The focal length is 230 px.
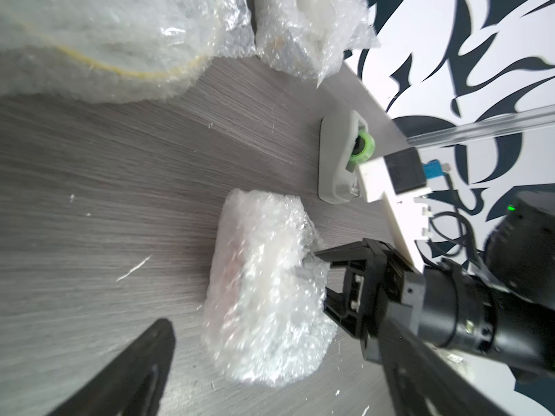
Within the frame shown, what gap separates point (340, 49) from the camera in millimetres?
229

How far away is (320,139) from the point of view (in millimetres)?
336

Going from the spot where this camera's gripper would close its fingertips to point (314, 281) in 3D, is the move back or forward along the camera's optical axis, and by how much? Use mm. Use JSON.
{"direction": "forward", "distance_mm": 79}

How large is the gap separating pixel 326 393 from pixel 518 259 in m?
0.284

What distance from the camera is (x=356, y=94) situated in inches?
17.54

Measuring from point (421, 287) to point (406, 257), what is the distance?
31mm

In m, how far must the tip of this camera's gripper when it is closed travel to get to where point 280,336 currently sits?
0.064

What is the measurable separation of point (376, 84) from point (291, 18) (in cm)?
41.7

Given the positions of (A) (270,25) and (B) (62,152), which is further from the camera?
(A) (270,25)

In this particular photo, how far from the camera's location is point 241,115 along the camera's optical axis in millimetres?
230

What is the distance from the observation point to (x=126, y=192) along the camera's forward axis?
15.4cm

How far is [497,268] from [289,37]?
0.222 m

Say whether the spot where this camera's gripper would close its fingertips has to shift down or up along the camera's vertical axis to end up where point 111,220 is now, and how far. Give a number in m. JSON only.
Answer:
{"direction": "up", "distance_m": 0.040}

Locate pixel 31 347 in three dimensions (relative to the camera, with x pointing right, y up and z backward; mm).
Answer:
(-131, -69, -121)

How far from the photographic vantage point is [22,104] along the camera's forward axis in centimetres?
11.8

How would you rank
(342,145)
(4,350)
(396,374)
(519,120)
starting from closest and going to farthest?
(396,374) < (4,350) < (342,145) < (519,120)

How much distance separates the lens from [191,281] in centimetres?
18.8

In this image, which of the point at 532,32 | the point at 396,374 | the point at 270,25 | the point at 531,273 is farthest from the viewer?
the point at 532,32

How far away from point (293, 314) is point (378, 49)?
1.608ft

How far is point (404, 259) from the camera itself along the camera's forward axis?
0.578 feet

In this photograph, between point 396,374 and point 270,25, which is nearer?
point 396,374

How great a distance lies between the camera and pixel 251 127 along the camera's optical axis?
0.788 feet

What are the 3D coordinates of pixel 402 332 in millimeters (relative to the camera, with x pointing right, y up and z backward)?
(44, -41, -84)

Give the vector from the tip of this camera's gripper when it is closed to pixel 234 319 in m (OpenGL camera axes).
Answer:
(-0.022, -0.013, -0.041)

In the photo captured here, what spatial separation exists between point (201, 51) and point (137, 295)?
0.495 ft

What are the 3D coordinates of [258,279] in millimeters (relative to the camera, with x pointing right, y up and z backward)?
(-12, -41, -144)
